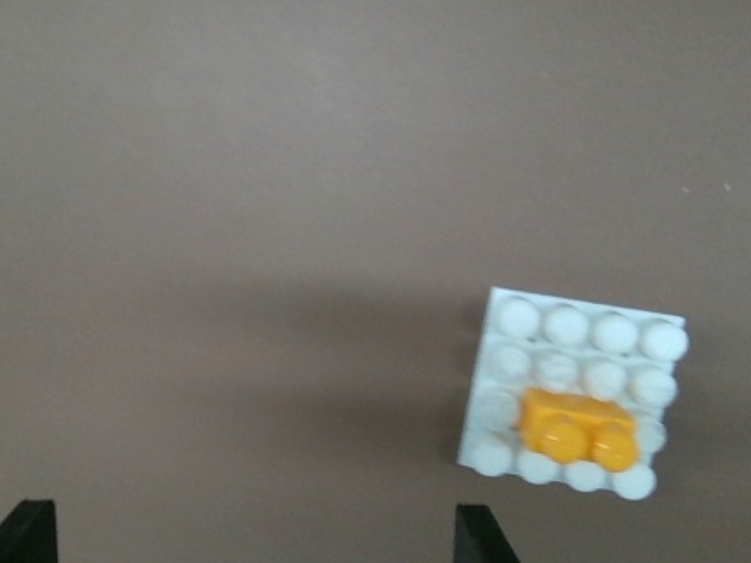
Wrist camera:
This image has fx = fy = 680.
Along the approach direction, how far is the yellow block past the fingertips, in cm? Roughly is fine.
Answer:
24 cm
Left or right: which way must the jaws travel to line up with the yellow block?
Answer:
Right
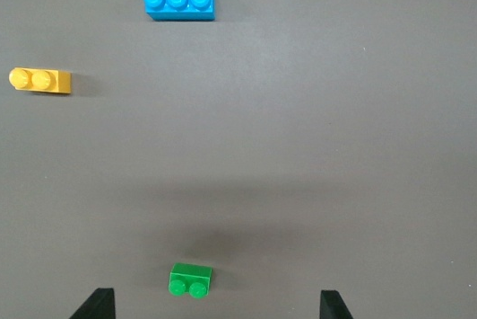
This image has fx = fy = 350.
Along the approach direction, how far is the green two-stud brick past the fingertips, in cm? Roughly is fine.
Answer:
36 cm
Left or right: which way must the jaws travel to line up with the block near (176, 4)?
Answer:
Left
